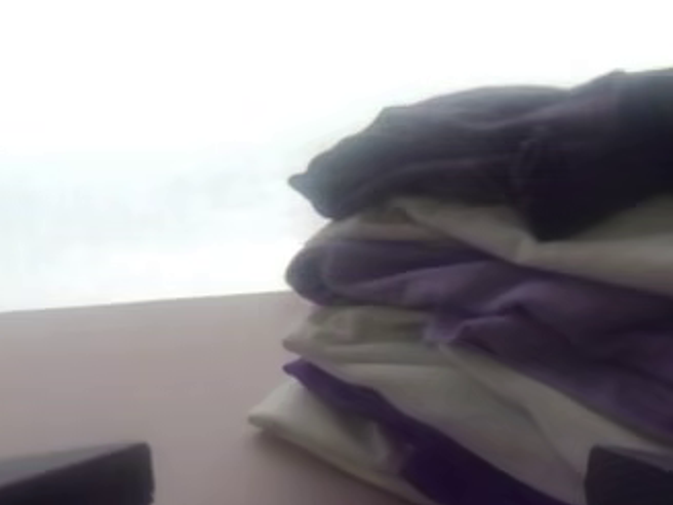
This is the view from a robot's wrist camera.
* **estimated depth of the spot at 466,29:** 0.63 metres
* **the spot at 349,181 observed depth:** 0.31 metres
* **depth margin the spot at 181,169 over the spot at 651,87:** 0.46 metres
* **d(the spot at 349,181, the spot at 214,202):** 0.40 metres
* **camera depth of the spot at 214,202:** 0.69 metres
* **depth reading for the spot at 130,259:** 0.70 metres
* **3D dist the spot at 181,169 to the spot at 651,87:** 0.53 metres
